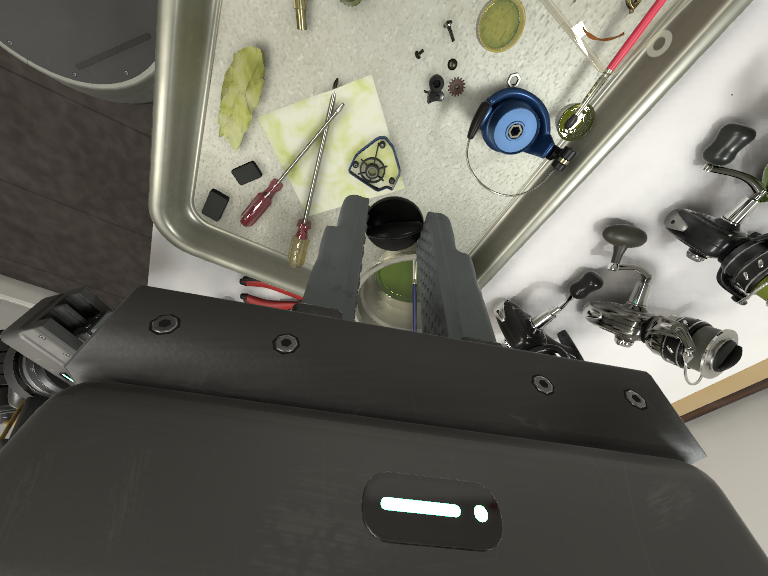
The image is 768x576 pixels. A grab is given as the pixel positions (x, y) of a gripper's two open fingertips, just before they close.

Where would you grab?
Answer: [[453, 106], [487, 127]]

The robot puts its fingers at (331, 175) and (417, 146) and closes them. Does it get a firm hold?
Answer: Yes

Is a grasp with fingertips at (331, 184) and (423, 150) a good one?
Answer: Yes

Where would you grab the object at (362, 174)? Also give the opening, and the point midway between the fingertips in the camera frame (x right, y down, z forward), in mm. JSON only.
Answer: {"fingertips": [[361, 117], [392, 204]], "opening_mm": 81, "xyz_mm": [-5, -109, 294]}

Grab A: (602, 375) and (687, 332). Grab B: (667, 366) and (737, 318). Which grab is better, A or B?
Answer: B

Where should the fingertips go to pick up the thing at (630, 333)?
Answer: [[669, 368], [687, 313]]

